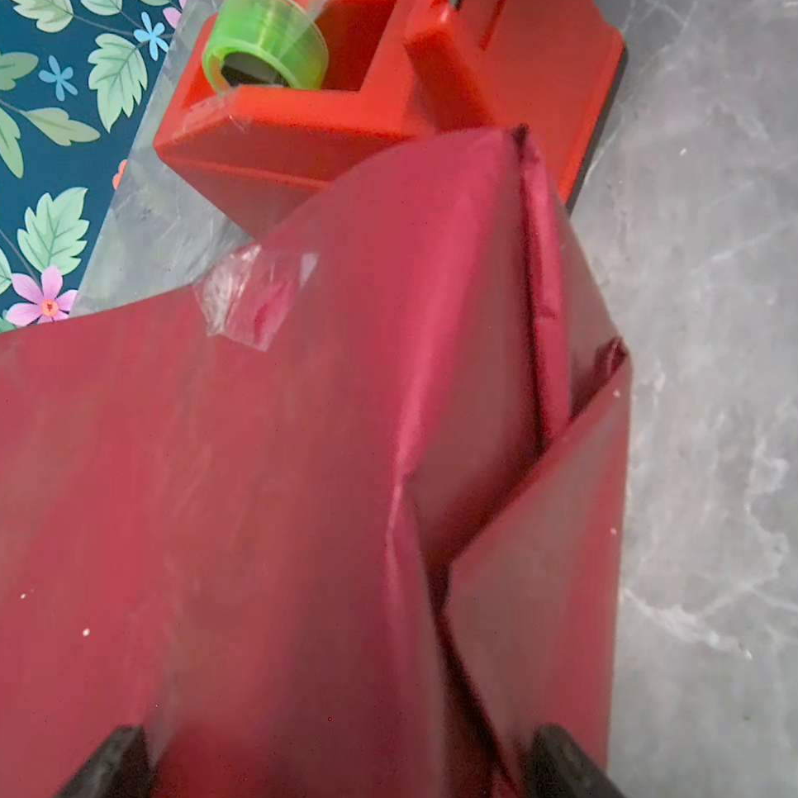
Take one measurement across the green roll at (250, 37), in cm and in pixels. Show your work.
Real span ≈ 3.6 cm
Edge pixels: (209, 39), (322, 36)
Span in the image = sqrt((322 - 209)^2 + (39 - 36)^2) = 113 px
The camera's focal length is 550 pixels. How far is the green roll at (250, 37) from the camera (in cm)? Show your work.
Depth = focal length * real span / span in the image = 550 * 3.6 / 113 = 17.5 cm
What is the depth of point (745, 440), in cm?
11.7
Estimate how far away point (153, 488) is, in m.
0.124
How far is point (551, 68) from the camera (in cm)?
14.4
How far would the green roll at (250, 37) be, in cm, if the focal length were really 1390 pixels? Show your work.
Depth = focal length * real span / span in the image = 1390 * 3.6 / 113 = 44.3 cm
